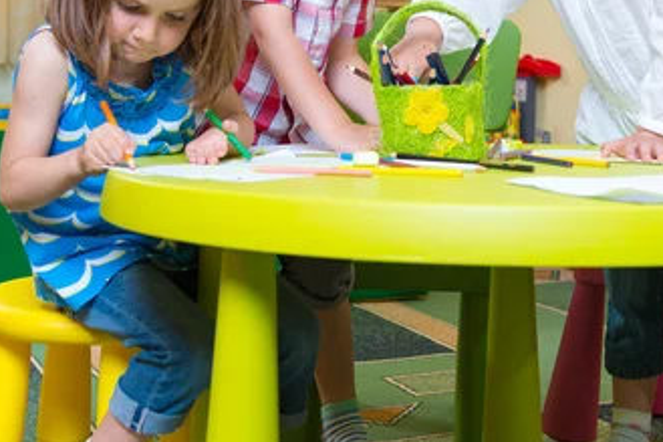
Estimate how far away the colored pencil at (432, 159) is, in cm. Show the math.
Edge pixels: (395, 155), (480, 161)
Physical size across the line of sight ≈ 8.1 cm
Size in the image = √((480 − 395)² + (161 − 155)²) = 85 px
Focal length ≈ 1260 px
Distance from the camera = focal length × physical size ÷ size in the image = 1260 × 8.1 ÷ 85 = 120.1 cm
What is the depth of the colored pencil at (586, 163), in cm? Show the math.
Edge pixels: (563, 159), (608, 162)
Physical size across the line of sight ≈ 4.5 cm
Size in the image = √((608 − 563)² + (162 − 159)²) = 45 px
Distance from the camera = focal length × physical size ÷ size in the image = 1260 × 4.5 ÷ 45 = 126.0 cm
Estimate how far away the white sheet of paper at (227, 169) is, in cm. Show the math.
Edge pixels: (119, 172), (340, 159)
Physical size across the line of sight ≈ 19.9 cm
Size in the image = √((340 − 119)² + (172 − 159)²) = 221 px
Distance from the camera = focal length × physical size ÷ size in the image = 1260 × 19.9 ÷ 221 = 113.5 cm
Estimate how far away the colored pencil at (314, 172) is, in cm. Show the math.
Edge pixels: (257, 170), (372, 172)
Physical size across the line of sight ≈ 9.8 cm
Size in the image = √((372 − 257)² + (172 − 170)²) = 115 px
Distance from the camera = focal length × physical size ÷ size in the image = 1260 × 9.8 ÷ 115 = 107.4 cm
